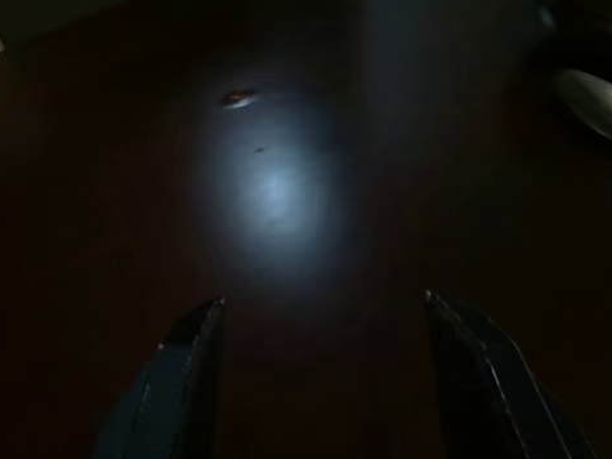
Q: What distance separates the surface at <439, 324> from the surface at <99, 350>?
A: 17cm
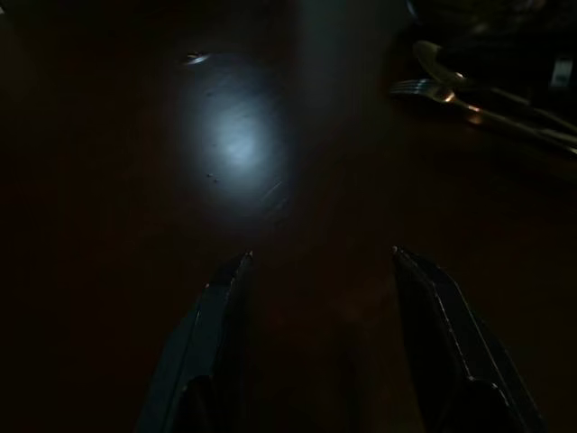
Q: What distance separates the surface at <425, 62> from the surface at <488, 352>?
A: 29cm
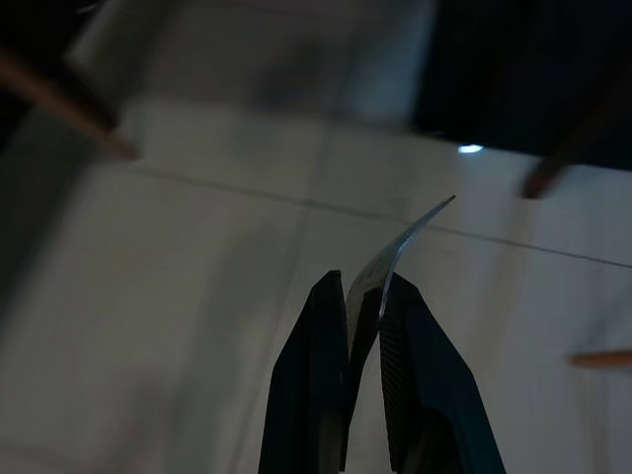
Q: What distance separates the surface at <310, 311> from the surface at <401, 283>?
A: 2cm
